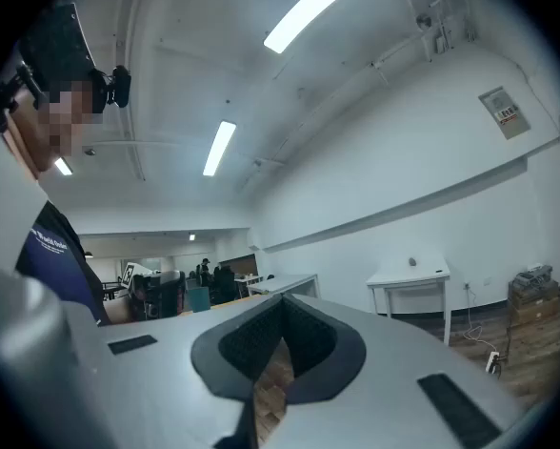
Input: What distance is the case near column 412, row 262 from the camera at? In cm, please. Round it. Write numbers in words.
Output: One hundred thirty-six centimetres.
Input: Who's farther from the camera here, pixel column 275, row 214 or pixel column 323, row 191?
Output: Pixel column 275, row 214.
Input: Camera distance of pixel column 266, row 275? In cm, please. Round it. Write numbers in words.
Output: Four hundred twenty-three centimetres.
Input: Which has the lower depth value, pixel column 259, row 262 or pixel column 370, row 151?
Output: Pixel column 370, row 151.
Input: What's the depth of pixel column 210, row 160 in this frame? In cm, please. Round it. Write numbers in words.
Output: Two hundred twenty-four centimetres.
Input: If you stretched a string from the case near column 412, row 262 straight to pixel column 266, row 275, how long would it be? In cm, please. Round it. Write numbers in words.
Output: Three hundred seventy-one centimetres.
